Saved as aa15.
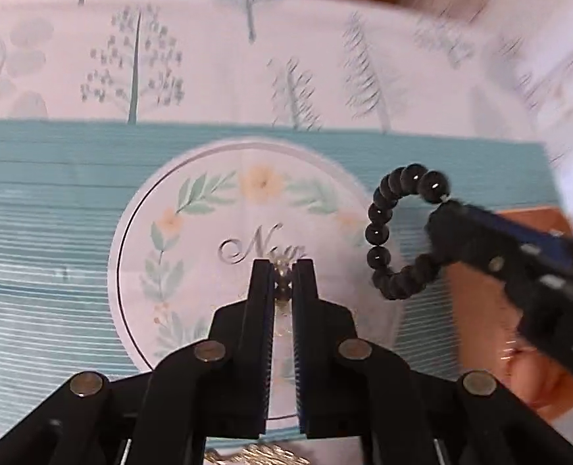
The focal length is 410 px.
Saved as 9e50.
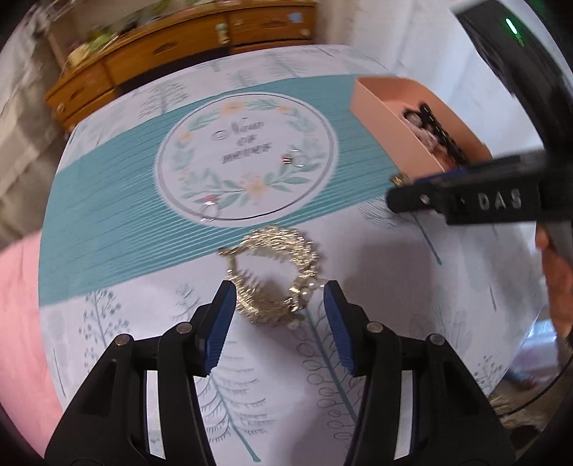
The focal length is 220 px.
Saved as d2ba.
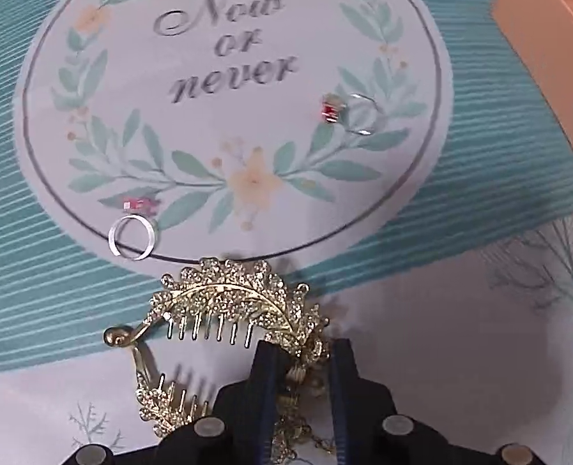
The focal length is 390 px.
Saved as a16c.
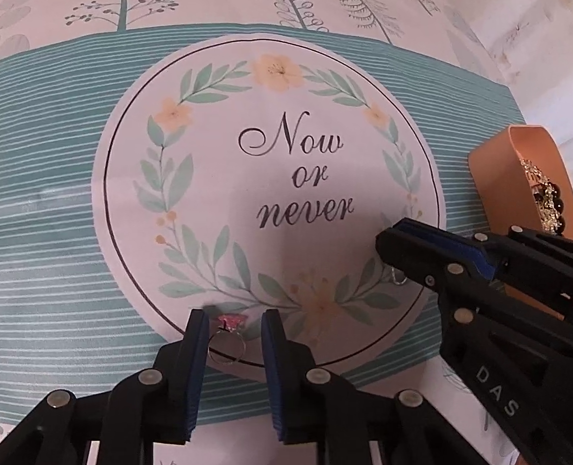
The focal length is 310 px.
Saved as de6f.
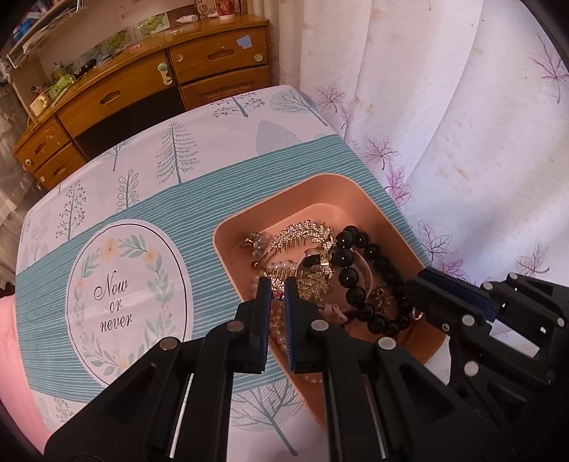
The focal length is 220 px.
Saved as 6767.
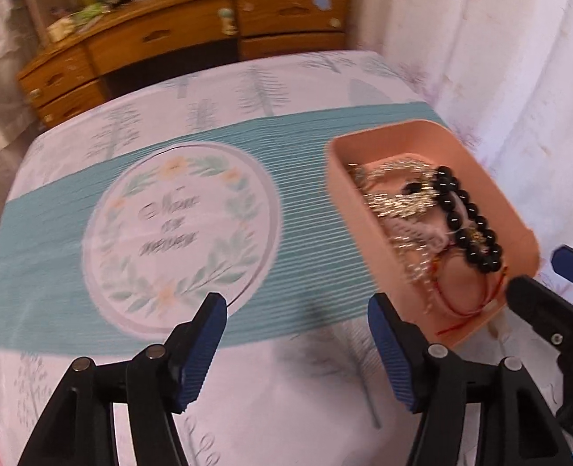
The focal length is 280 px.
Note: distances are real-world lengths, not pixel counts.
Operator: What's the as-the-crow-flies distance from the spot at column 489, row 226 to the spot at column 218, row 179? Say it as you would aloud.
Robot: Two hundred sixty-three millimetres
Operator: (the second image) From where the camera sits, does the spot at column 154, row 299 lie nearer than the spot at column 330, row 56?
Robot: Yes
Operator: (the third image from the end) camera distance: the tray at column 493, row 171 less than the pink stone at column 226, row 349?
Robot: No
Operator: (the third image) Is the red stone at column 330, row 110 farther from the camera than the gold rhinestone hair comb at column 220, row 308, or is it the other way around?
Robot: The red stone
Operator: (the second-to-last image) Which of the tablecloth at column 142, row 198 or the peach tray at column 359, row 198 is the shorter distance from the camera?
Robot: The peach tray
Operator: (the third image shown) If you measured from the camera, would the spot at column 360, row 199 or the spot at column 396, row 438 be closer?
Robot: The spot at column 396, row 438
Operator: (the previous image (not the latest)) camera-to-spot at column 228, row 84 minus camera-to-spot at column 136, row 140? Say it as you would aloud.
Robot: Three hundred seventy-four millimetres
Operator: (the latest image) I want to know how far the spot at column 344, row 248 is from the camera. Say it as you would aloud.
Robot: Two hundred fourteen millimetres
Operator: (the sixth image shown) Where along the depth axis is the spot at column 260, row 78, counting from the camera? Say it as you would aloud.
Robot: Three hundred forty-three millimetres
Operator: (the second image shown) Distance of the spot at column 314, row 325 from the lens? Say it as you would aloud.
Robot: One hundred forty-six millimetres
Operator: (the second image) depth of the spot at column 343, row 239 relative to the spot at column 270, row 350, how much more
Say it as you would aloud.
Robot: Thirty-six millimetres
